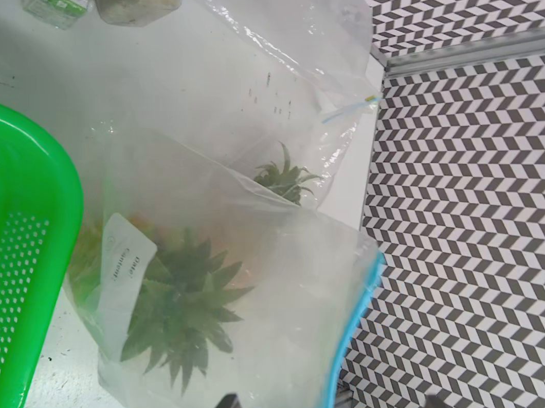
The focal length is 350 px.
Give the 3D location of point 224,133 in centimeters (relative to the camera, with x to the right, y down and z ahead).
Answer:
(-6.5, -9.4, 50.8)

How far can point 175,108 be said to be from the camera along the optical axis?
0.456 meters

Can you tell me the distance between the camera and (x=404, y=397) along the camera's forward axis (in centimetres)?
70.6

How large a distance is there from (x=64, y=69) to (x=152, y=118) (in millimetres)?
97

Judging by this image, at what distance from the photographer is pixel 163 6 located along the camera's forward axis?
338 mm

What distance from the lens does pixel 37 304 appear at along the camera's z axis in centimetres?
29.4

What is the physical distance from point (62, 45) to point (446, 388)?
2.591 feet

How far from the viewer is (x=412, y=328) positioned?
2.332 ft

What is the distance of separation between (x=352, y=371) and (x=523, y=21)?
754 mm

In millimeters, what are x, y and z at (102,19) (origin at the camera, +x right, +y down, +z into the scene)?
(-178, -184, 389)

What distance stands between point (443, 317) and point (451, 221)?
7.28 inches

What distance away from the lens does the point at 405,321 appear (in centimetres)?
72.2

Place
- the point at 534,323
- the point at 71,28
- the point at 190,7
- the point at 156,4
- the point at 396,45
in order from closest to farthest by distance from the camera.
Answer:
the point at 156,4 < the point at 71,28 < the point at 190,7 < the point at 534,323 < the point at 396,45

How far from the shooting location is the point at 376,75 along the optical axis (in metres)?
0.748

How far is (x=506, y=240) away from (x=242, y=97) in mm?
527

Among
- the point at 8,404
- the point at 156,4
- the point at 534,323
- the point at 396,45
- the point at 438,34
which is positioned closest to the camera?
the point at 8,404

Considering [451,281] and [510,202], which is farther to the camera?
[451,281]

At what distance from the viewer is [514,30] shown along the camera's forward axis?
1.902 ft

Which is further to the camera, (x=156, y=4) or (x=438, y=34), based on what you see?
(x=438, y=34)

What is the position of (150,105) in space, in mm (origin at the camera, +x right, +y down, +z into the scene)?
(-144, -111, 434)

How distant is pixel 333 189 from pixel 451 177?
0.805 feet

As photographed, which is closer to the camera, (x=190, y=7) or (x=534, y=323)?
(x=190, y=7)

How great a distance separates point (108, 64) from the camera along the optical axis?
15.68 inches
